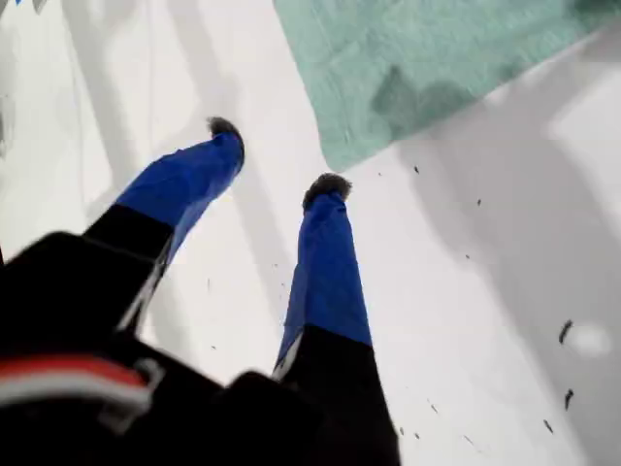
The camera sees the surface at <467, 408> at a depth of 27 centimetres.
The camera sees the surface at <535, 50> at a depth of 23 centimetres.
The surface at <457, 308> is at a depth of 27 centimetres.
